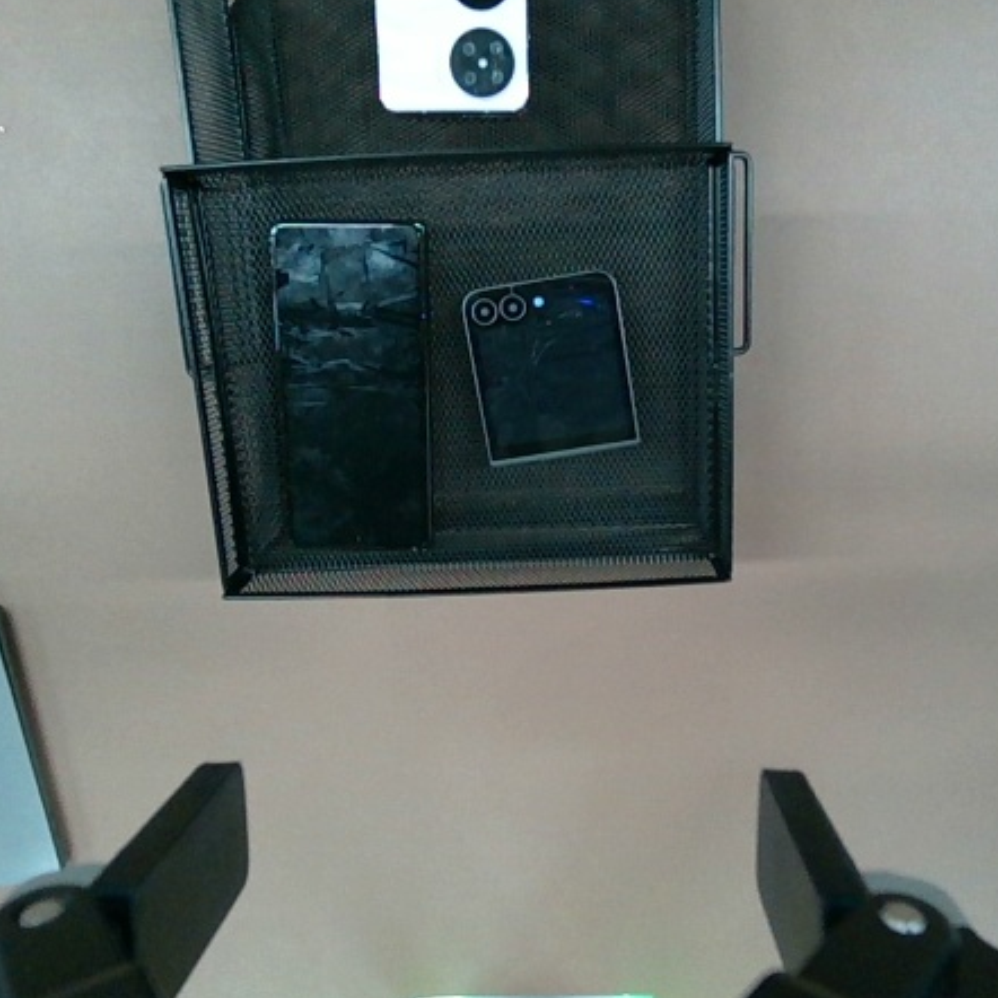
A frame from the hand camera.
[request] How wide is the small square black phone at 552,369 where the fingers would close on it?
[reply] Somewhere near 0.070 m.
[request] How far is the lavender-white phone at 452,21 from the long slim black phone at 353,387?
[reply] Looks like 0.183 m.
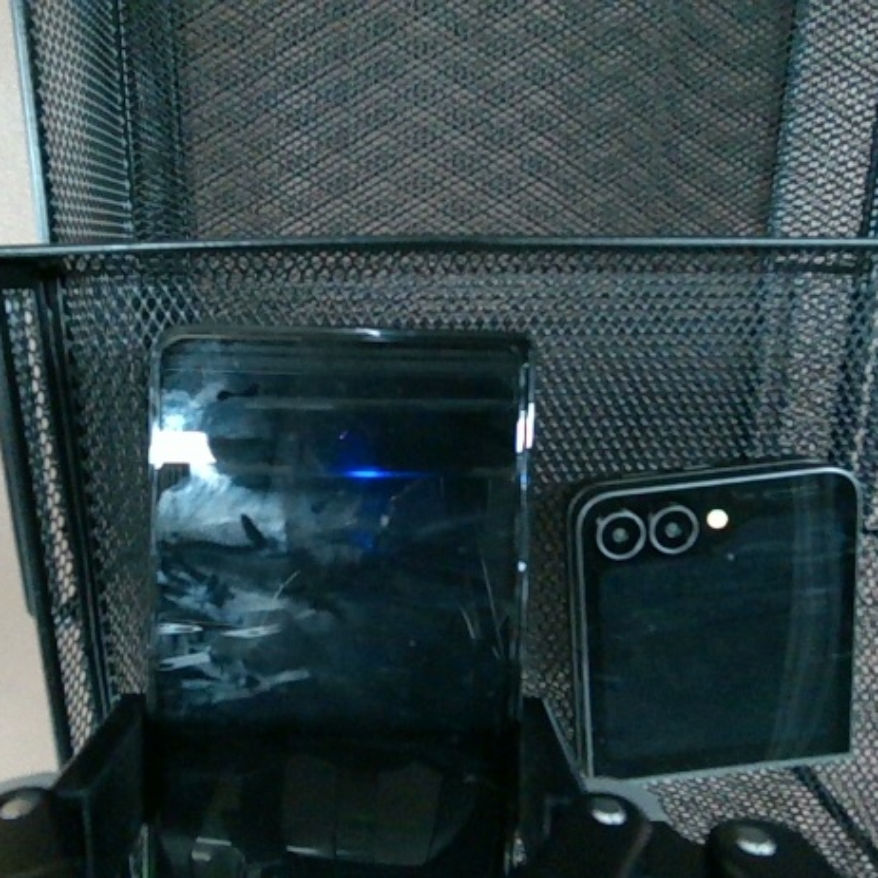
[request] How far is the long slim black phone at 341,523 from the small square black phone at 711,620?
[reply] Looks like 0.105 m.
